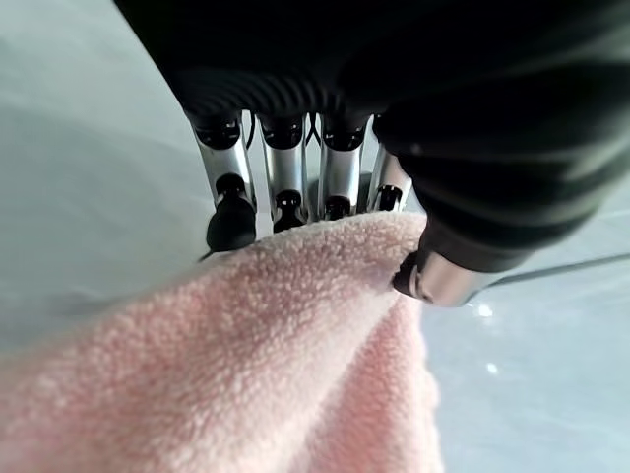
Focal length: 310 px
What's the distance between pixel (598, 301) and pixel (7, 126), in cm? 50.6
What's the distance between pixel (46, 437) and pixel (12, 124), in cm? 21.2
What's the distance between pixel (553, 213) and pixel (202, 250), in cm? 20.7
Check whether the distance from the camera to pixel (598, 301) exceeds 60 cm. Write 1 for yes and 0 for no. 0
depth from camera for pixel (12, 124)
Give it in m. 0.210
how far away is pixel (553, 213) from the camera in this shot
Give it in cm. 6.0
